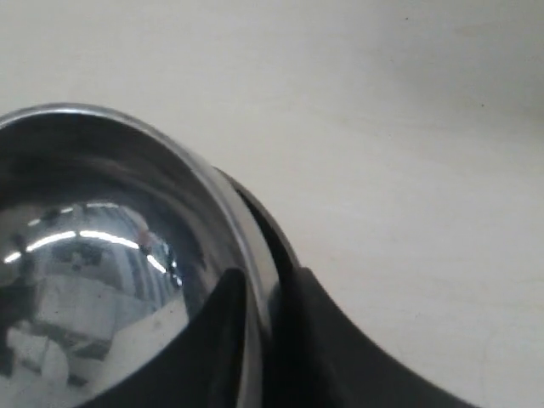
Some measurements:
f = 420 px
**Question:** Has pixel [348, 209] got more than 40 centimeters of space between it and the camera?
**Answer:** No

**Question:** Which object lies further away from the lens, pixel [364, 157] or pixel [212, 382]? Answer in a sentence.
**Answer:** That's pixel [364, 157].

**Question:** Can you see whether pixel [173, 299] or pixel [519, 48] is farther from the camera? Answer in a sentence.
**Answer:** The more distant is pixel [519, 48].

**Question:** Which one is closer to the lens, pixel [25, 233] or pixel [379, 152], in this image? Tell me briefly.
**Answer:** Pixel [25, 233], it seems.

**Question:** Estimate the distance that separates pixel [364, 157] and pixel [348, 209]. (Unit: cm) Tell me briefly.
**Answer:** Best guess: 2.7 centimeters.

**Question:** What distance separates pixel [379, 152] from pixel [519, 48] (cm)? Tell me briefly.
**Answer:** Straight line: 8.6 centimeters.

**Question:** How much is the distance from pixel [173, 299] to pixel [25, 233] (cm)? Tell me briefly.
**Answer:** roughly 5.9 centimeters

